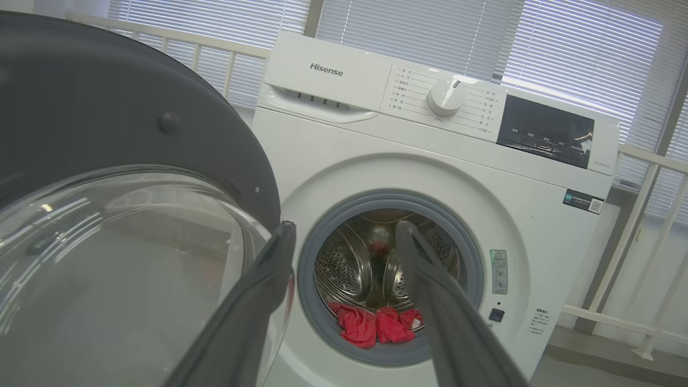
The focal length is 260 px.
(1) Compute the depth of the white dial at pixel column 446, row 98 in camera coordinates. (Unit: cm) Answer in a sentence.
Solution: The white dial at pixel column 446, row 98 sits about 40.0 cm away.
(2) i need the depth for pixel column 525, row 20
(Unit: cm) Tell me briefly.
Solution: About 115.5 cm from the camera.
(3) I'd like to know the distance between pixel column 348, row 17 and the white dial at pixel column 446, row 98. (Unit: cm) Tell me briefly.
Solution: Somewhere around 111.1 cm.
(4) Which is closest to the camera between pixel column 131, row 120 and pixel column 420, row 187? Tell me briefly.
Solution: Pixel column 131, row 120, I think.
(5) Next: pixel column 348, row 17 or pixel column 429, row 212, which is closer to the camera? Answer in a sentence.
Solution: Pixel column 429, row 212 is closest.
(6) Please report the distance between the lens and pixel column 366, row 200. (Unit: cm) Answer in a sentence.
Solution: Its depth is about 45.3 cm.
